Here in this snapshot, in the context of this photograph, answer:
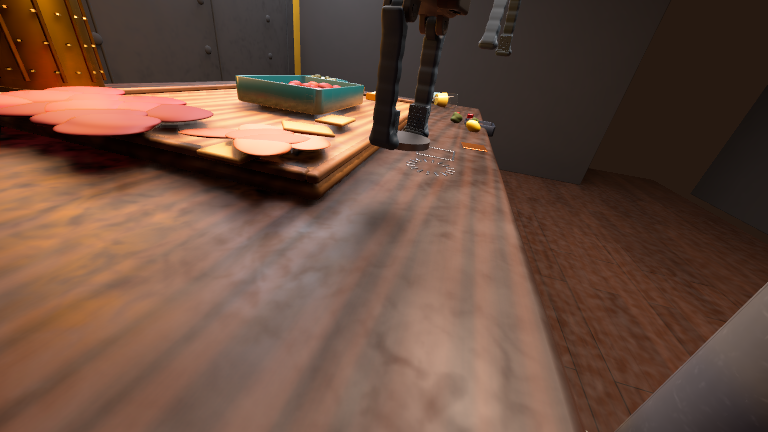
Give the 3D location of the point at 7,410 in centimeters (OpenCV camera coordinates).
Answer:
(-18.6, 9.6, 13.7)

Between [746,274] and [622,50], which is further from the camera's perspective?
[622,50]

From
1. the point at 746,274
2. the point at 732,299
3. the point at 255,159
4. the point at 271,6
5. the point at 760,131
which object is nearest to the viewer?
the point at 255,159

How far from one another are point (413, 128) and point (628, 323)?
1561 mm

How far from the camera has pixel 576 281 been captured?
1523mm

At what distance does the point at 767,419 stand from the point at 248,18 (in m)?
3.03

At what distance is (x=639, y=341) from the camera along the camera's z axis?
3.938ft

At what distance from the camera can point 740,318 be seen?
1.156ft

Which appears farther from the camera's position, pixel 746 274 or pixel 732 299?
pixel 746 274

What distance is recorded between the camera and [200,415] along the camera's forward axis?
145 mm

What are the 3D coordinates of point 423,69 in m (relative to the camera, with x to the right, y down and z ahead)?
(0.047, -0.175, 0.331)

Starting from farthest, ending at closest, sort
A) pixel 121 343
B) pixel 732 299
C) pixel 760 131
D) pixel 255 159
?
pixel 760 131 → pixel 732 299 → pixel 255 159 → pixel 121 343

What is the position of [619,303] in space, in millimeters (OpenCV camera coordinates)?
(1191, 442, 1405)

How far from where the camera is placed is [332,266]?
0.855 ft

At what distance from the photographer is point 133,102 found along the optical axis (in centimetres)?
49.2

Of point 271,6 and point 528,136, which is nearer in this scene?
point 271,6

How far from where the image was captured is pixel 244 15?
2171 mm

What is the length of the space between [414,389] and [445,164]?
48.9cm

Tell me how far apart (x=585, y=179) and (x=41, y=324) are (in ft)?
13.54

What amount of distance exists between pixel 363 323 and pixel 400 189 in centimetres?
26.9

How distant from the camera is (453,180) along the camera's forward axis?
511 mm

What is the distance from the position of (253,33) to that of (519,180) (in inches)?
112.34

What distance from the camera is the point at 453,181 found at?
506mm
